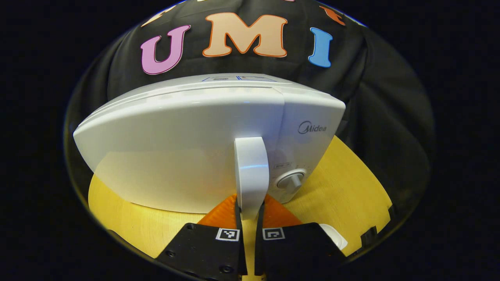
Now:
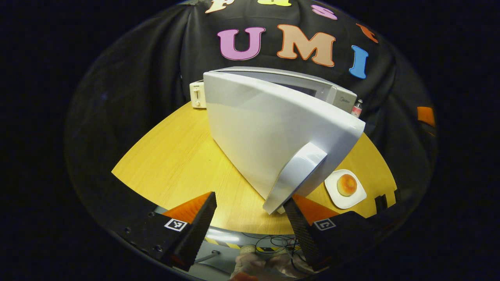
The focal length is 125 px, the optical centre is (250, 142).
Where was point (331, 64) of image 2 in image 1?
[282, 53]
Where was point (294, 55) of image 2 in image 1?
[227, 50]
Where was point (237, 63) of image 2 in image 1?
[160, 78]
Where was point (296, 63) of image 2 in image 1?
[232, 60]
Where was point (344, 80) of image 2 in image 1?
[302, 72]
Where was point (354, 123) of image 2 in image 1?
moved
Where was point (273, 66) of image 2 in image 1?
[202, 71]
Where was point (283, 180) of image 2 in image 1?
moved
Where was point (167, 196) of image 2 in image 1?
out of view
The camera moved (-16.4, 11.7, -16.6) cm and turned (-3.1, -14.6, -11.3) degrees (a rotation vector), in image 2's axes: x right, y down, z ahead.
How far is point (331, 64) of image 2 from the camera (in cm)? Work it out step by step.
In image 1: (282, 53)
Lens distortion: too large to triangulate
Depth by eye ~ 47.3 cm
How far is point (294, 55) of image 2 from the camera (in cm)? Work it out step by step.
In image 1: (227, 50)
Lens distortion: too large to triangulate
Depth by eye ~ 50.8 cm
